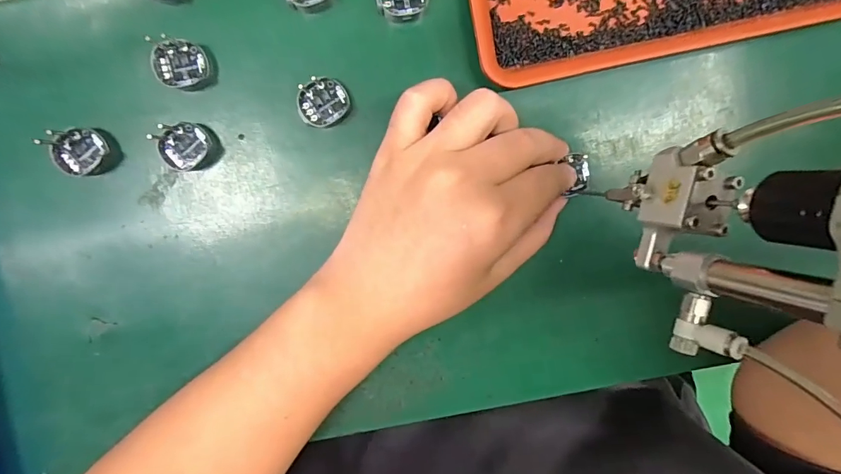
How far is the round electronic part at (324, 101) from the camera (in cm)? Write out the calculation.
Edge pixels: (296, 101), (351, 101)
True size ~ 3.1 cm
Size in the image = 351 - 296 = 55 px
Focal length ~ 430 px
Distance from the camera = focal length * true size / size in the image = 430 * 3.1 / 55 = 24.2 cm
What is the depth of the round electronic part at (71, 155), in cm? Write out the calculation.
Edge pixels: (33, 143), (108, 143)
True size ~ 4.2 cm
Size in the image = 108 - 33 = 75 px
Distance from the camera = focal length * true size / size in the image = 430 * 4.2 / 75 = 24.1 cm
